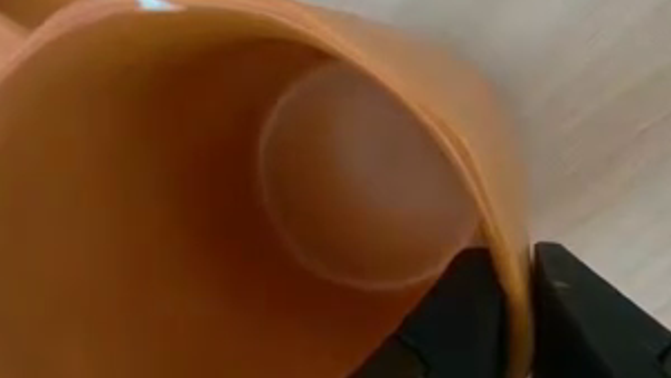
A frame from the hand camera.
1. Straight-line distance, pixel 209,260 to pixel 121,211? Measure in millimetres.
22mm
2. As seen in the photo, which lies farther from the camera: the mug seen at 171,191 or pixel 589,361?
the mug seen at 171,191
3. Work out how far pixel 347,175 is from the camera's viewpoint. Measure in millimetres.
159mm
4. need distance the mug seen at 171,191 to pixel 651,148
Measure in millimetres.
116mm
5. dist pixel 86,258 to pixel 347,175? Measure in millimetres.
55mm
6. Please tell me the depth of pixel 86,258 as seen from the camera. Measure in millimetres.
133mm
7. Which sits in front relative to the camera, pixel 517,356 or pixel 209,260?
pixel 517,356
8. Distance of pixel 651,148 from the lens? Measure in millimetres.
175mm
